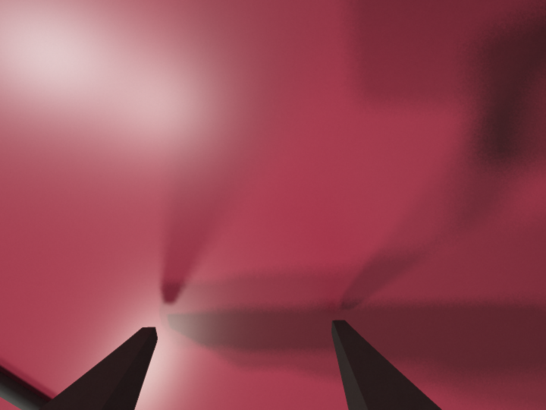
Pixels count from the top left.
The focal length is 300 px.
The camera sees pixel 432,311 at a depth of 11.4 cm.
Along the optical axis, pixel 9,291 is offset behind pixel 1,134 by 2.3 cm.
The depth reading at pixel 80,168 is 9.3 cm.
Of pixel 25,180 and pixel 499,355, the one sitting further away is pixel 499,355.
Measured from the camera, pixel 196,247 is 10.4 cm away.
